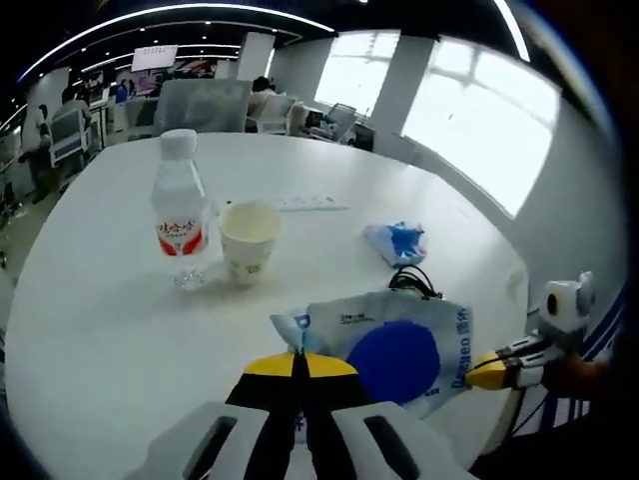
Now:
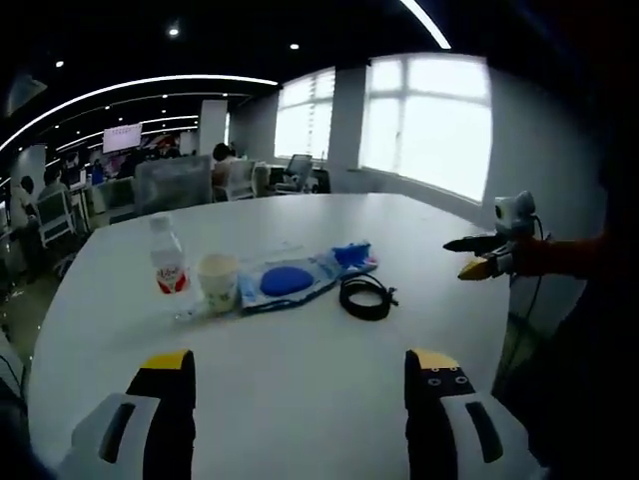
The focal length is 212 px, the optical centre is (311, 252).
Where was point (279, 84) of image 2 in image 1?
[335, 31]
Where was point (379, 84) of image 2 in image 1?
[444, 62]
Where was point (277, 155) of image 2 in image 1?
[317, 100]
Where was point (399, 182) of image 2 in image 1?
[438, 162]
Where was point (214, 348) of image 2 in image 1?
[228, 337]
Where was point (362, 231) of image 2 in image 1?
[411, 209]
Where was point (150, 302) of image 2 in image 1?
[148, 251]
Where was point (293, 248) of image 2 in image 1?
[337, 209]
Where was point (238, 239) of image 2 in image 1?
[271, 182]
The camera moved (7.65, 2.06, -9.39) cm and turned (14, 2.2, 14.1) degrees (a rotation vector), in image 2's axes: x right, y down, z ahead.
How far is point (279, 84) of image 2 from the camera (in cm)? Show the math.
Match in image 1: (335, 31)
Lens distortion: too large to triangulate
Depth ≈ 354.6 cm
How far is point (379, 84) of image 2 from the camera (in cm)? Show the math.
Match in image 1: (444, 62)
Lens distortion: too large to triangulate
Depth ≈ 201.7 cm
